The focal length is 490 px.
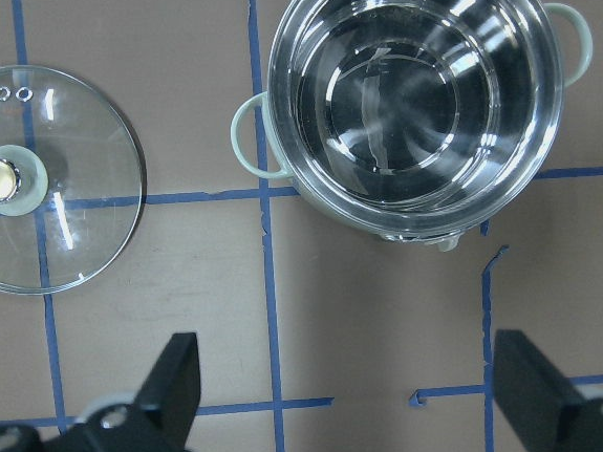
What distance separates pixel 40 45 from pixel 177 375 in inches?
19.82

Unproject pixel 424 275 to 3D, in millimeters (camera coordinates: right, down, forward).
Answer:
(136, 55, 540)

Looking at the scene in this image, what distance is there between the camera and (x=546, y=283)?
1.789ft

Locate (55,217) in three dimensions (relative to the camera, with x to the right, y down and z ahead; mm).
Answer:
(-260, -9, 522)

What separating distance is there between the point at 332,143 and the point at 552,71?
0.657ft

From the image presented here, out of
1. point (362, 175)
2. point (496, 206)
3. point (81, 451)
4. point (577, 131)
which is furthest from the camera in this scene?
point (577, 131)

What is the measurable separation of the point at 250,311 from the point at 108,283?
0.509ft

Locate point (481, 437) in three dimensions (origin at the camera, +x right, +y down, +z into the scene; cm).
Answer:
(20.8, 24.4, 56.0)

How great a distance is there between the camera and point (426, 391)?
554 millimetres

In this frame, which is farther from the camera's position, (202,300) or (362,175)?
(202,300)

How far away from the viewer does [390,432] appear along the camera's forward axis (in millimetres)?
557

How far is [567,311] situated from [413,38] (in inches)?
13.70

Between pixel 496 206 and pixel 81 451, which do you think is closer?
pixel 81 451

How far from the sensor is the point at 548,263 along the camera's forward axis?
54.3cm

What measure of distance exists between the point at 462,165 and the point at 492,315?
0.191m

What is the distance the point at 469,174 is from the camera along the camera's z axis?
445 millimetres

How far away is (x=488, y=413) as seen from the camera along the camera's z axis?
1.831ft

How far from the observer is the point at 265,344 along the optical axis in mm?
543

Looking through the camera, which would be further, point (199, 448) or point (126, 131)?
point (199, 448)

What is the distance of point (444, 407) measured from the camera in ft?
1.824

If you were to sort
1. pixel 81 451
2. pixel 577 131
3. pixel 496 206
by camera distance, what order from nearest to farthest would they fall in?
pixel 81 451 < pixel 496 206 < pixel 577 131

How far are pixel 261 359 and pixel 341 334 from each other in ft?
0.304

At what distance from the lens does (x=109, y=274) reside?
53.1cm
